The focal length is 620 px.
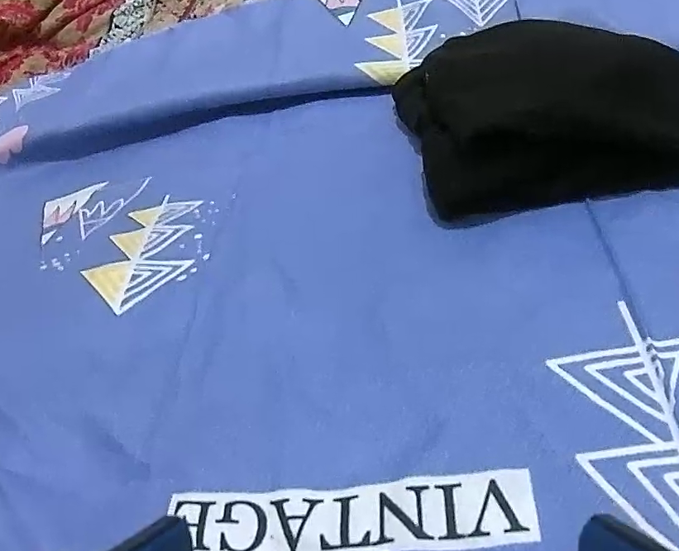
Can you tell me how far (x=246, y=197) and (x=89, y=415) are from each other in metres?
0.209

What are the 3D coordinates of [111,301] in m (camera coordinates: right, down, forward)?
(-0.150, 0.013, 0.385)

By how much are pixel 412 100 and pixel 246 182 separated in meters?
0.141

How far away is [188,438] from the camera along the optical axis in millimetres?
285

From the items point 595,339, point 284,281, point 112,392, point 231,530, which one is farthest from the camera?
point 284,281

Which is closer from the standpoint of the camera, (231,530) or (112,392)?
(231,530)

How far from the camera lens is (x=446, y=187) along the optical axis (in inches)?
14.64

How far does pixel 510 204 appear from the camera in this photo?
14.70 inches

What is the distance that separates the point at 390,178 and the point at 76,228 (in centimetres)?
26.8

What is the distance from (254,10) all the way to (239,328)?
17.50 inches

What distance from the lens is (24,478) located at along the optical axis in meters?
0.287

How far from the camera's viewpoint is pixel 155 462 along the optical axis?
27.8cm

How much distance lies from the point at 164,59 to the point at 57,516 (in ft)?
1.748

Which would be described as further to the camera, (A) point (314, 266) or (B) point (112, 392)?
(A) point (314, 266)

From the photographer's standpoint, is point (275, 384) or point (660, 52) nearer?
point (275, 384)

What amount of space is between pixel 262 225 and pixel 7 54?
0.677m

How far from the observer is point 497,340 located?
293mm

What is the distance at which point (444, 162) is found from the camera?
1.232 feet

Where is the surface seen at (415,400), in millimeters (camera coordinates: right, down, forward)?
(34, 57, 274)

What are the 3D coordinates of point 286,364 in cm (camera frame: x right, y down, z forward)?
(-2.7, 4.5, 31.0)

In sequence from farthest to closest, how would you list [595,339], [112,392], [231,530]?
[112,392] → [595,339] → [231,530]

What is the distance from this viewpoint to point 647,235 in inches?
12.73

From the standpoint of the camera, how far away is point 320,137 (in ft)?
1.672
